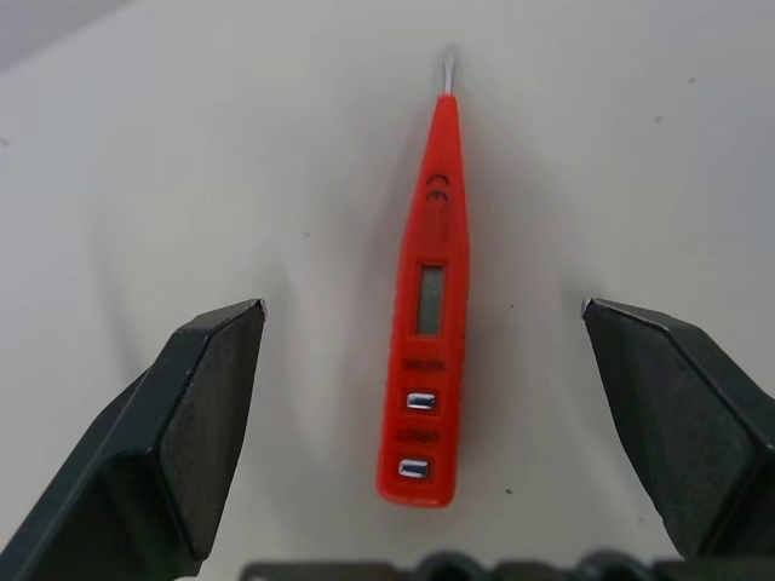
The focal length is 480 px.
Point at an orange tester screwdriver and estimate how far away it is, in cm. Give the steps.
Location: (426, 315)
Opposite edges: (398, 274), (467, 279)
Size in pixels = √((467 − 398)² + (279 − 274)²) = 69 px
Actual size ≈ 1.6 cm
Depth = focal length × actual size ÷ size in pixels = 480 × 1.6 ÷ 69 = 11.1 cm
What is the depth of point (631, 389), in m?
0.09
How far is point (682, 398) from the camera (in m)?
0.07
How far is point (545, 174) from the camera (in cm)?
12.1
